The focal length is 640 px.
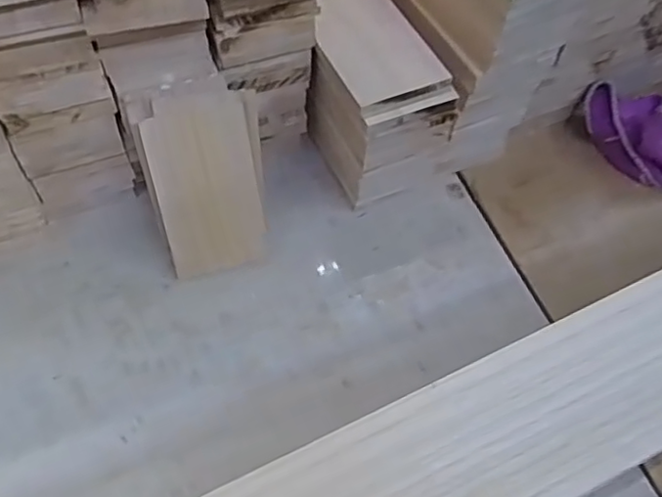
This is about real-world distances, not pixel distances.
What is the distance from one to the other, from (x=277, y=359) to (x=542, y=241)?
237 mm

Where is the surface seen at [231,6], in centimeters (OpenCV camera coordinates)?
(-6.5, -15.8, 41.5)

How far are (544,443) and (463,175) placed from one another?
1.006ft

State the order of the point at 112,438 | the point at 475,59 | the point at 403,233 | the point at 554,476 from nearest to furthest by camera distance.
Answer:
the point at 554,476, the point at 112,438, the point at 475,59, the point at 403,233

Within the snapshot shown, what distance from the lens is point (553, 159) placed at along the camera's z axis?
57.0 cm

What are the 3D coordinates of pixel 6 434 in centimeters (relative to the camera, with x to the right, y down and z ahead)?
(-22.1, 12.7, 42.4)

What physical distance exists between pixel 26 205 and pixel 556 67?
42.3 cm

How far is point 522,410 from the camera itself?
1.020 feet

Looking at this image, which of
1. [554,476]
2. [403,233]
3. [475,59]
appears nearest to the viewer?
[554,476]

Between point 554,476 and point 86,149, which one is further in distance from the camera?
point 86,149

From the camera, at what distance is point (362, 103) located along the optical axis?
457mm

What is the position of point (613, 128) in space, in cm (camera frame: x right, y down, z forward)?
(24.2, -10.3, 55.7)

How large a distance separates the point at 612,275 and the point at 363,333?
20.9 cm

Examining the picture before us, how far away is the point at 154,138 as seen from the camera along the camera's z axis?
1.478 feet

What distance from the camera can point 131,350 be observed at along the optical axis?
46.2 centimetres

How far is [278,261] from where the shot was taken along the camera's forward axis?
499 mm

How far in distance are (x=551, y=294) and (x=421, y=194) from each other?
0.131 meters

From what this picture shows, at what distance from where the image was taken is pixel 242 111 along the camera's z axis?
18.05 inches

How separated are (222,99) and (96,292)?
17.6cm

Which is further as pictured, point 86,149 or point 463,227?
point 463,227

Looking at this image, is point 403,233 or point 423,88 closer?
point 423,88

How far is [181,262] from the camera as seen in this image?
19.06 inches

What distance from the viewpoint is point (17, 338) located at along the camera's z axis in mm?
458
